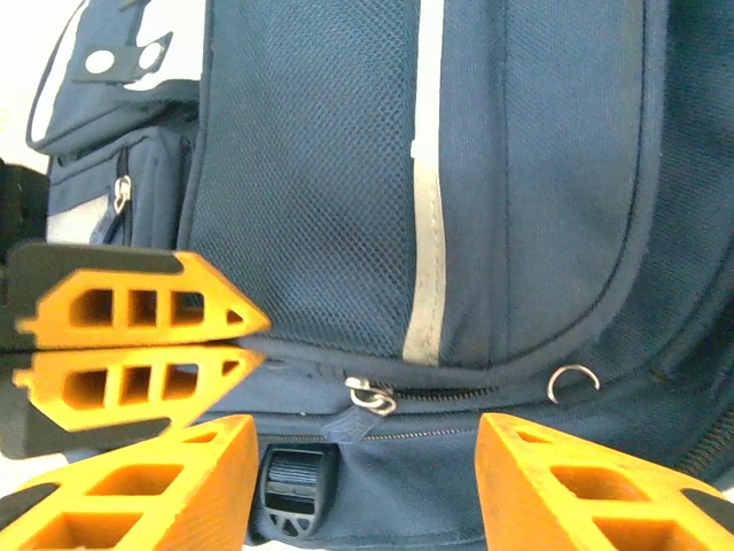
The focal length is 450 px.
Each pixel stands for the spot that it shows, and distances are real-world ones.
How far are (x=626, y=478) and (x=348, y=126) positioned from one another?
0.381 ft

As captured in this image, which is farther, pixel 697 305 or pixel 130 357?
pixel 697 305

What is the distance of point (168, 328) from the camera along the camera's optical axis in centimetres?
11.6

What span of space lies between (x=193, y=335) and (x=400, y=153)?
7.8cm

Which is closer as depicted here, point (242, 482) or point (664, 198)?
point (242, 482)

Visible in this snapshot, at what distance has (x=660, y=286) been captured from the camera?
0.158 meters

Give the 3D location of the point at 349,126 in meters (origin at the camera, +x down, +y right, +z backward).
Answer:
(-0.046, -0.006, -0.140)

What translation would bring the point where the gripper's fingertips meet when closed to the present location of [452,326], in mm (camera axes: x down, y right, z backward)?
(-20, 24, -41)

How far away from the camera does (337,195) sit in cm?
13.9

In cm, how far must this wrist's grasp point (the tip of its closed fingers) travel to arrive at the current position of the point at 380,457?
10.7

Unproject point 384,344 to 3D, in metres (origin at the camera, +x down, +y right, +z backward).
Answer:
(0.021, 0.005, -0.134)

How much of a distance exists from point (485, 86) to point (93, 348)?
0.431ft

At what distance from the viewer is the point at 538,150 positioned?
5.44 inches

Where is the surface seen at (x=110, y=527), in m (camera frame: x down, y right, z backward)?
(0.034, -0.035, -0.059)

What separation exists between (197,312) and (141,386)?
24 mm

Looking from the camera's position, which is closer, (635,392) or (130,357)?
(130,357)

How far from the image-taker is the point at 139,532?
0.178 feet

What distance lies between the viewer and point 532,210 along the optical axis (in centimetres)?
13.8

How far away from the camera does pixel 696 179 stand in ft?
0.514

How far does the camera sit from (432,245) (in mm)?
131

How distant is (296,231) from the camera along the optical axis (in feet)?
0.478

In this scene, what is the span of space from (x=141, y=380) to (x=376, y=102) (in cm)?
10.4

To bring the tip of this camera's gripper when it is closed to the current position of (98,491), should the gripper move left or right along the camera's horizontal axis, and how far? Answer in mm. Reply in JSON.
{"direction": "left", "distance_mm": 41}

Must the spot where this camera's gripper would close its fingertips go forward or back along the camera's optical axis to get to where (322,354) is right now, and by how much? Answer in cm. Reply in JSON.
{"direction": "forward", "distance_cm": 4.2}

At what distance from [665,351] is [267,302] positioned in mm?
138
